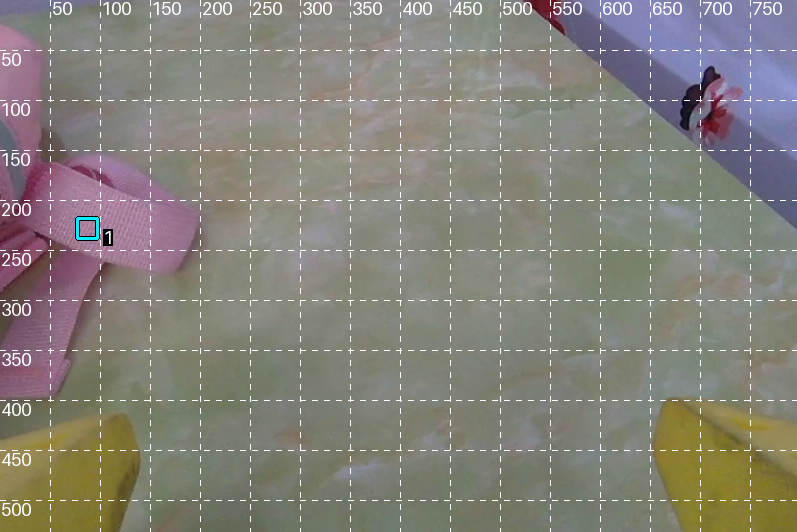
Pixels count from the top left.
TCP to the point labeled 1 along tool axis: 9.3 cm.
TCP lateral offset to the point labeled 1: Left 10.5 cm.
